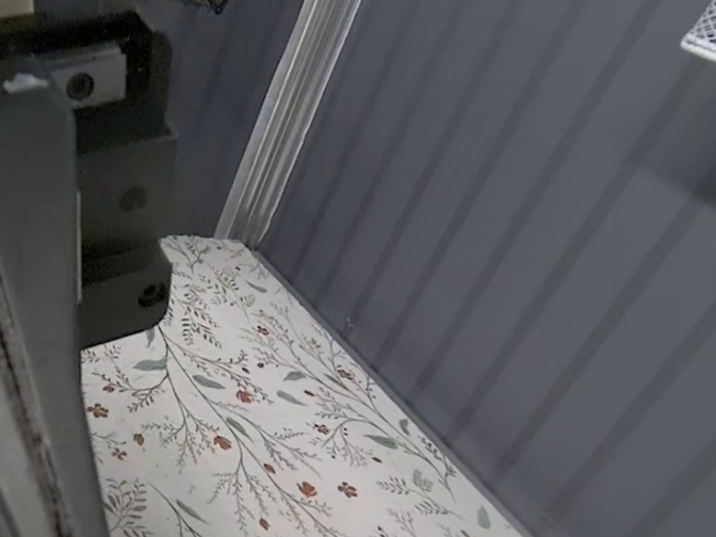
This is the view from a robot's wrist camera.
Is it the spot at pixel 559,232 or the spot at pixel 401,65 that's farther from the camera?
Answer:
the spot at pixel 401,65
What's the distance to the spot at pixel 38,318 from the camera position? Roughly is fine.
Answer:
100 millimetres
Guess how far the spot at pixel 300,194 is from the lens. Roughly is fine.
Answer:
947 millimetres
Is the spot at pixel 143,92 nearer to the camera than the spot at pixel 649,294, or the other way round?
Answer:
the spot at pixel 143,92
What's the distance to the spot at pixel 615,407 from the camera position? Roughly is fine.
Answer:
677 millimetres
